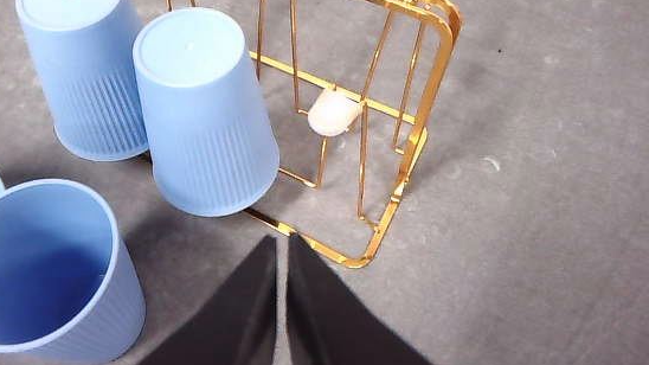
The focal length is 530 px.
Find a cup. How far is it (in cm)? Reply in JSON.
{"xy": [39, 280], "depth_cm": 31.9}
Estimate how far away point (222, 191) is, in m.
0.32
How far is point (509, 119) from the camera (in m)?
0.41
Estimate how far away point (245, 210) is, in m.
0.38
